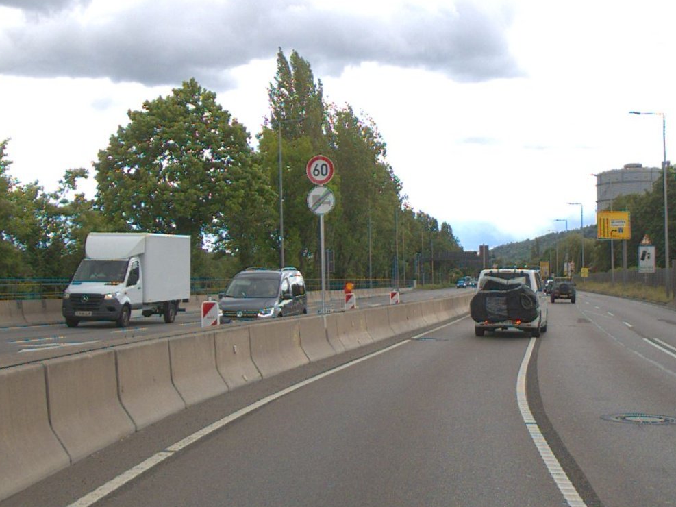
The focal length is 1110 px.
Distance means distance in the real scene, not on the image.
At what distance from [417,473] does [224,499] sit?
6.31 feet

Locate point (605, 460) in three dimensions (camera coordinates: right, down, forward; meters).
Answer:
(2.38, 1.76, 9.75)

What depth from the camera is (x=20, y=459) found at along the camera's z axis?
813 cm

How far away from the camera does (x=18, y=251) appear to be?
42484mm

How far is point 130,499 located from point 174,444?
2.53m

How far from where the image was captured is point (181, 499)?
7843 mm

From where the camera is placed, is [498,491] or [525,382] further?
[525,382]

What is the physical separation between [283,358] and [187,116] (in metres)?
48.1

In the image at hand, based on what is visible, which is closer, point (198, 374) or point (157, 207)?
point (198, 374)

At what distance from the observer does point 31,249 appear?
5052 centimetres

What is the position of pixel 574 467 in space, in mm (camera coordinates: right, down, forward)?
(2022, 1750, 9376)

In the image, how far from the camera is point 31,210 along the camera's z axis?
44.4m

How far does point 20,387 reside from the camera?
27.7ft

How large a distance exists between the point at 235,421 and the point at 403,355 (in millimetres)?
11452

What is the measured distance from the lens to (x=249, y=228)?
7811cm

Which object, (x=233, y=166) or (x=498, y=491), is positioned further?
(x=233, y=166)

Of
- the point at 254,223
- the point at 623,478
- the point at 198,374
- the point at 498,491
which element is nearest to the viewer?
the point at 498,491

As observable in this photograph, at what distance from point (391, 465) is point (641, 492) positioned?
6.87 feet

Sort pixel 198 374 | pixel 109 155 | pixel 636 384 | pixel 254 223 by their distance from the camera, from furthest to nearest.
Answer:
pixel 254 223 → pixel 109 155 → pixel 636 384 → pixel 198 374

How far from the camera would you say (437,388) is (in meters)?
16.3

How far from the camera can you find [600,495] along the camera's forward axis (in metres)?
8.11

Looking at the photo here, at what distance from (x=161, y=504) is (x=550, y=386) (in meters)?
10.1

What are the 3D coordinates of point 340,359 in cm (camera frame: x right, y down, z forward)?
(4, 196, 2139)
